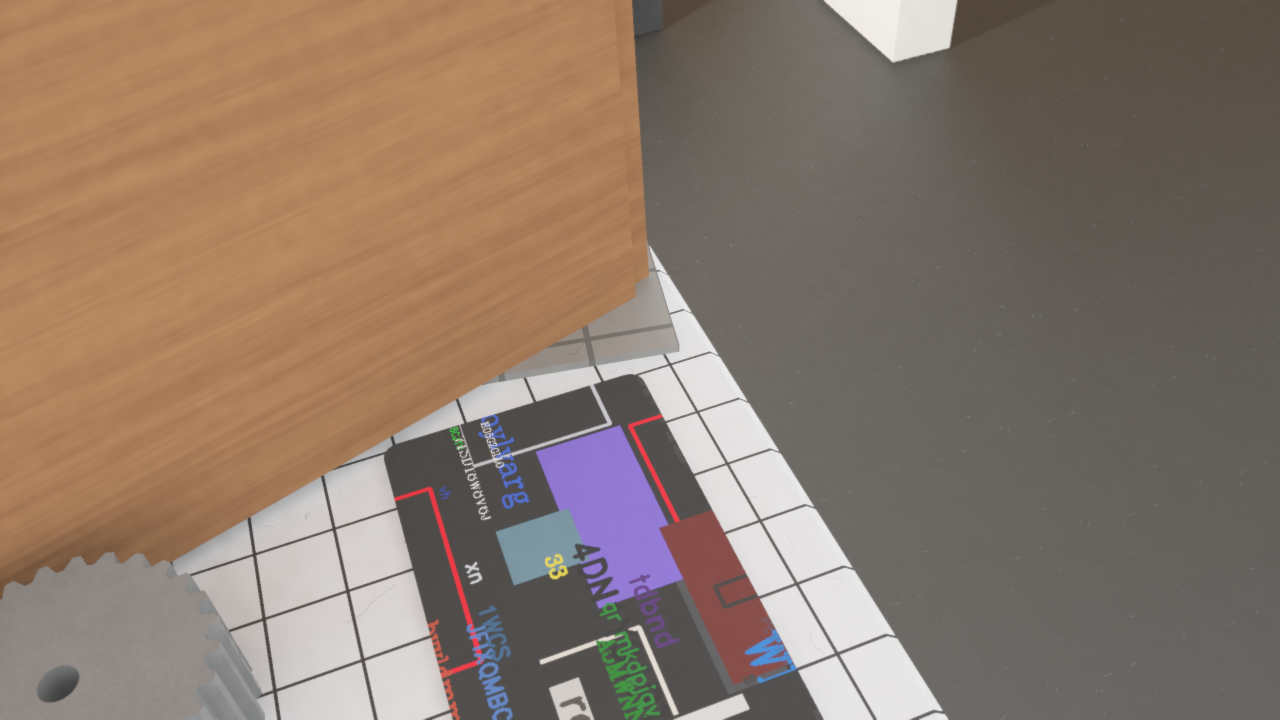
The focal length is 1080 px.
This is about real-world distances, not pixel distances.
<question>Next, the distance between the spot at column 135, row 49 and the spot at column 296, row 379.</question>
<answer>6.5 cm.</answer>
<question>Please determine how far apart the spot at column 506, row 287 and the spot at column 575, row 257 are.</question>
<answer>1.7 cm.</answer>
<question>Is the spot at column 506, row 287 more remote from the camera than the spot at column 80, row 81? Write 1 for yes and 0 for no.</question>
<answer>1</answer>
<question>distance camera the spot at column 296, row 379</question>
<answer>19.0 cm.</answer>
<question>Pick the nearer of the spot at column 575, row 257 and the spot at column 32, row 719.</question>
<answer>The spot at column 32, row 719.</answer>
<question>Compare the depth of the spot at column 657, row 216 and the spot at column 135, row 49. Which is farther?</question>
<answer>The spot at column 657, row 216.</answer>
